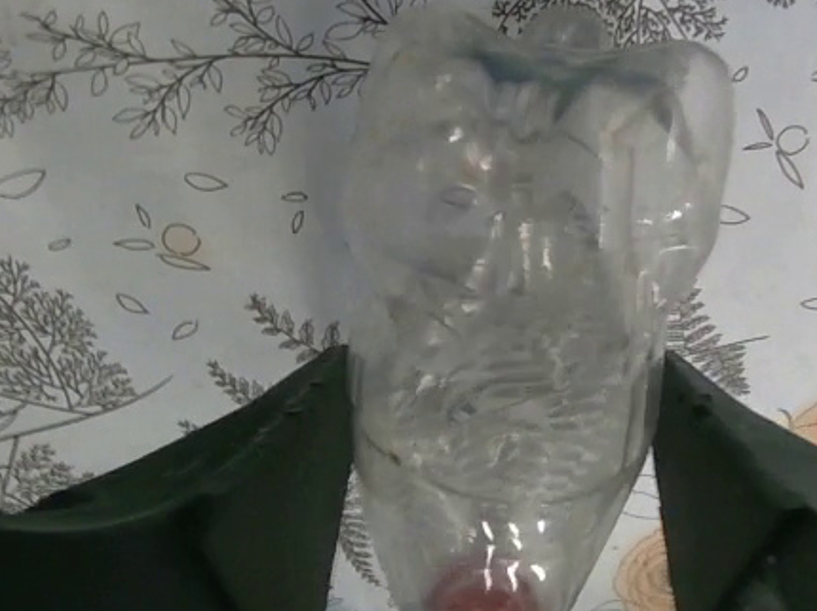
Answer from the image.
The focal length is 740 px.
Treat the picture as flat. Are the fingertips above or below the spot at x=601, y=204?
Below

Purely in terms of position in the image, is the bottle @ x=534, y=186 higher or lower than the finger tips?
Higher

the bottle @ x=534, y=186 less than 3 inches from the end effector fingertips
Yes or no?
Yes

